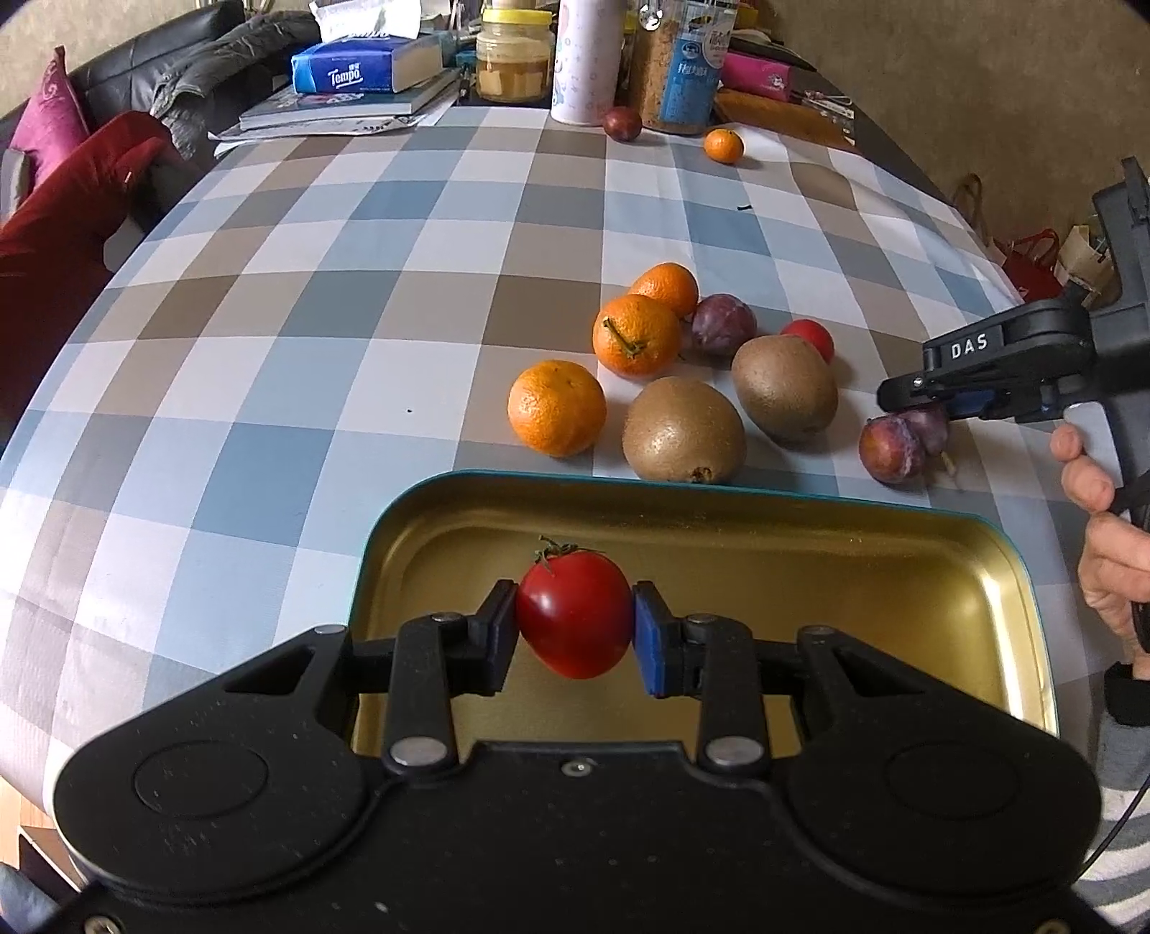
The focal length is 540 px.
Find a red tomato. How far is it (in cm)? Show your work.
Pixel: (573, 601)
Endpoints: (527, 572), (626, 650)
Size in pixels = √((626 − 527)² + (650 − 572)²) = 126 px
Physical size ≈ 3.4 cm
Distance from the camera = focal length × physical size / size in pixels = 540 × 3.4 / 126 = 14.6 cm
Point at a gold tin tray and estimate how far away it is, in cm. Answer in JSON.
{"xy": [932, 588], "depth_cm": 22.5}
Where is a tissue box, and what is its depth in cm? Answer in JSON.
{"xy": [385, 63], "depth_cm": 42.7}
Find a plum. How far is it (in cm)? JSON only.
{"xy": [892, 452], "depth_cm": 23.9}
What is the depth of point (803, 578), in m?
0.223
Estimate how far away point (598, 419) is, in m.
0.232
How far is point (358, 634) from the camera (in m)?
0.170
